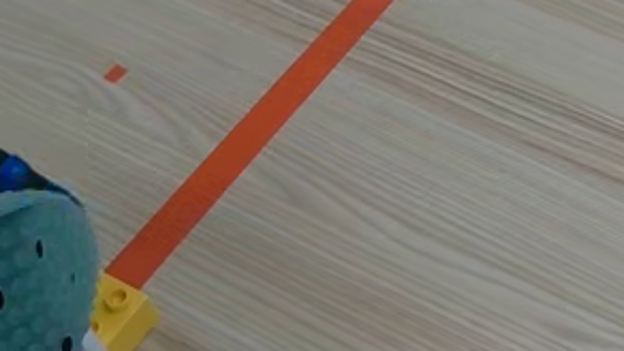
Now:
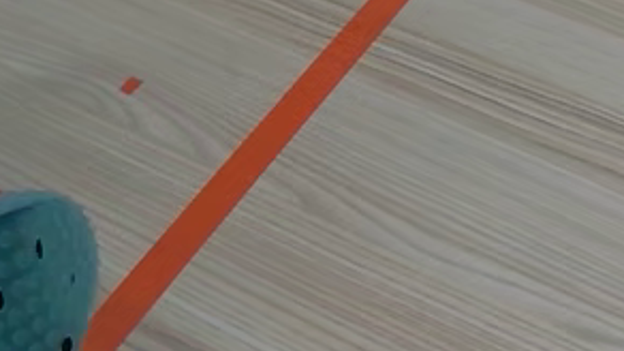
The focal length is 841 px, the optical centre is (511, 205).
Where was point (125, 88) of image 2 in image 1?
[109, 76]
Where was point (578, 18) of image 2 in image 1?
[567, 17]
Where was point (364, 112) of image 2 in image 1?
[351, 106]
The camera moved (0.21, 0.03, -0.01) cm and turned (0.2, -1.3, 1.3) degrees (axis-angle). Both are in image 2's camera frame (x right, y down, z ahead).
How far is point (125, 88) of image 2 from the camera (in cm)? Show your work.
Match in image 1: (109, 76)
Lens distortion: small
Without the rotation = (109, 76) rotated by (-0.2, 1.3, -1.3) degrees = (130, 89)
Shift in x = 130 - 125 = 5 px, too small to triangulate
Depth by eye ≈ 42.7 cm
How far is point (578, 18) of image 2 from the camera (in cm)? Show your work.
Match in image 1: (567, 17)
Lens distortion: small
Without the rotation = (567, 17) rotated by (-0.2, 1.3, -1.3) degrees = (582, 18)
Shift in x = 582 - 578 = 4 px, too small to triangulate
Depth by eye ≈ 46.0 cm
